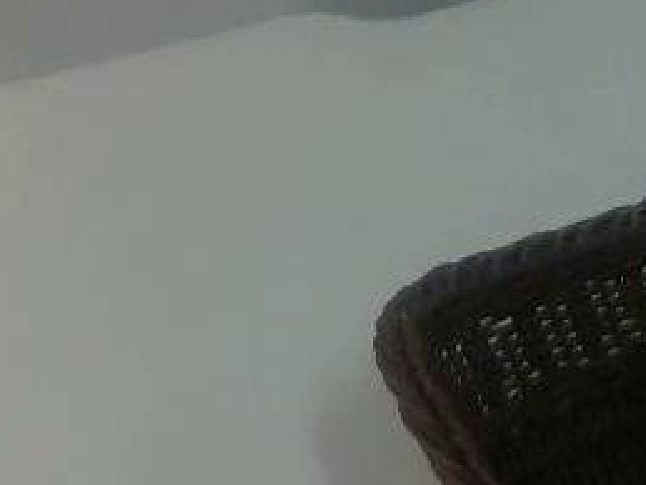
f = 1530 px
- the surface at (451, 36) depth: 78.2 cm
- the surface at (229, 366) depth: 61.7 cm
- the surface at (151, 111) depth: 75.9 cm
